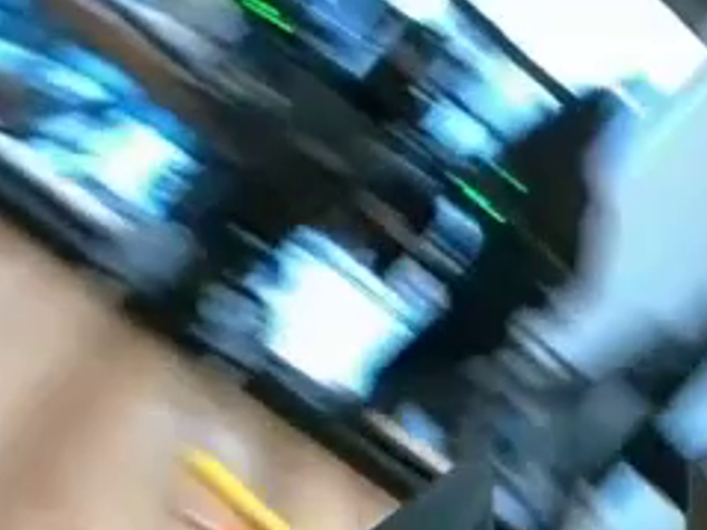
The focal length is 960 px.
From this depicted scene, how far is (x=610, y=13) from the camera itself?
234.3cm

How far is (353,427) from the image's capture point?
2.703ft

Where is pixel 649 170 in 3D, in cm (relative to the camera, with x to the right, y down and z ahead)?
(69.3, -22.2, 218.6)

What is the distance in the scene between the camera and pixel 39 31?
33.45 inches

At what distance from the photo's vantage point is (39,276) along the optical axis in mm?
669

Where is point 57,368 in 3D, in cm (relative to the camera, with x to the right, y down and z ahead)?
(-16.6, 6.1, 57.9)

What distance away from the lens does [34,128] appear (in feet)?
2.713

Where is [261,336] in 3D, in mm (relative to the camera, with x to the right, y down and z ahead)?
(-70, 58, 787)

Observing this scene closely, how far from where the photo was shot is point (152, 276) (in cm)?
76.5

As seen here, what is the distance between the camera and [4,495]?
1.463ft

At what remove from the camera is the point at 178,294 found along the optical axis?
76.9cm

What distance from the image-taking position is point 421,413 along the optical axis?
34.19 inches

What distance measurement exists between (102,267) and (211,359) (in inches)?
4.16
